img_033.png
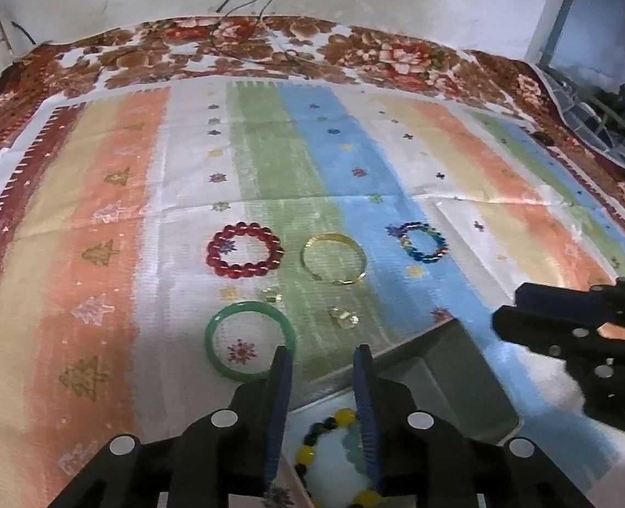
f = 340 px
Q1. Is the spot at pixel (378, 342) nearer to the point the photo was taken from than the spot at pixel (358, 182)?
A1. yes

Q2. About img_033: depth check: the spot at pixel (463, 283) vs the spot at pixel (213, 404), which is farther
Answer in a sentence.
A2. Depth comparison of the spot at pixel (463, 283) and the spot at pixel (213, 404): the farther is the spot at pixel (463, 283).

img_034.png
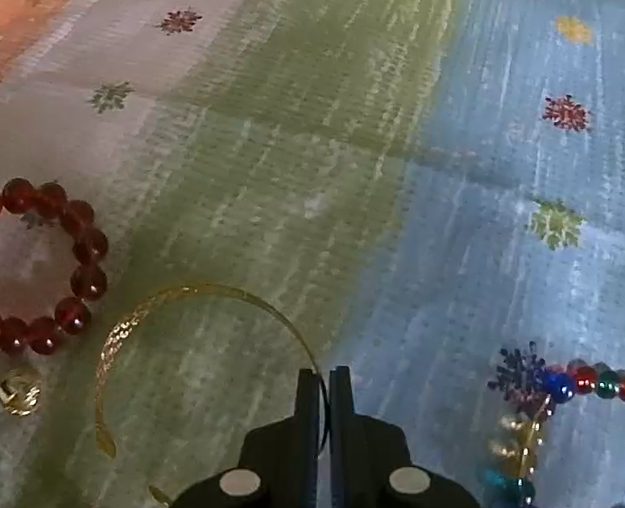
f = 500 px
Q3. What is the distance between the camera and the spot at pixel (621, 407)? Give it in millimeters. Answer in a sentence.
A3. The spot at pixel (621, 407) sits 132 mm from the camera.

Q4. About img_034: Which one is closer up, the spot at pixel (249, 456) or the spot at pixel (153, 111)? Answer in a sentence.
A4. Of the spot at pixel (249, 456) and the spot at pixel (153, 111), the shallower in depth is the spot at pixel (249, 456).

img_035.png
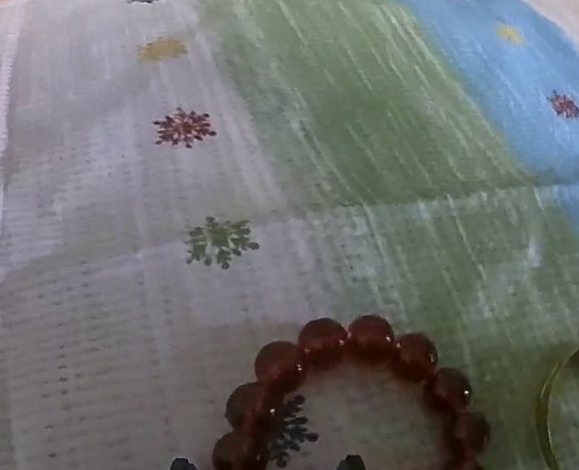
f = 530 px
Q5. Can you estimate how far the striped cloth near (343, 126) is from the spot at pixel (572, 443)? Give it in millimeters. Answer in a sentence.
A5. The straight-line distance between the spot at pixel (572, 443) and the striped cloth near (343, 126) is 140 mm.

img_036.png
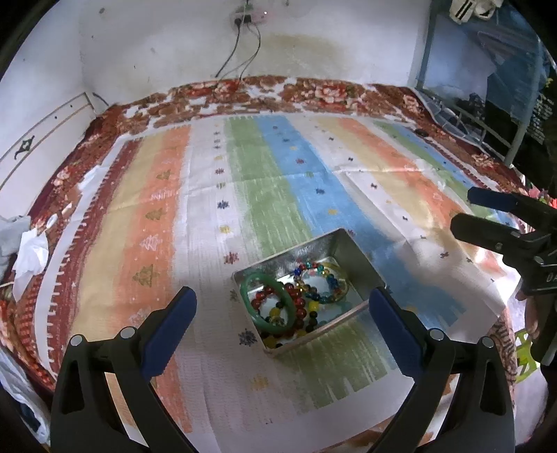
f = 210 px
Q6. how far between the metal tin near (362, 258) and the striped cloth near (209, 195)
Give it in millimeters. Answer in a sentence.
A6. The estimated distance from the striped cloth near (209, 195) to the metal tin near (362, 258) is 300 mm.

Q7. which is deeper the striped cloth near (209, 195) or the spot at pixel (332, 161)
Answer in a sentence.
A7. Of the striped cloth near (209, 195) and the spot at pixel (332, 161), the one sitting further away is the spot at pixel (332, 161).

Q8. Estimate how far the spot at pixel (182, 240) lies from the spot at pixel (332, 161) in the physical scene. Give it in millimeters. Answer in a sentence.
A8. A straight line from the spot at pixel (332, 161) to the spot at pixel (182, 240) would be 391 mm long.

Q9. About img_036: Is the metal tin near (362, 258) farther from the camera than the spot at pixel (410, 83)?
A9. no

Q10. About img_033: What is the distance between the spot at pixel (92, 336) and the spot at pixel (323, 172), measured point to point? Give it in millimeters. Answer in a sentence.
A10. A straight line from the spot at pixel (92, 336) to the spot at pixel (323, 172) would be 341 mm long.

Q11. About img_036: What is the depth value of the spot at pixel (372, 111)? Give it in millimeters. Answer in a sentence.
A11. The spot at pixel (372, 111) appears at a camera distance of 907 mm.

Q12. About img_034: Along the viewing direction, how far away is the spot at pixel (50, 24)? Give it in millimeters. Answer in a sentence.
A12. The distance from the camera to the spot at pixel (50, 24) is 240 mm.

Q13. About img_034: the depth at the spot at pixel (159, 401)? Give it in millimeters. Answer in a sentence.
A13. The scene depth at the spot at pixel (159, 401) is 145 mm.

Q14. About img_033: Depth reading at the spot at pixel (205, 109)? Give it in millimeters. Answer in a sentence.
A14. The picture puts the spot at pixel (205, 109) at a depth of 535 mm.

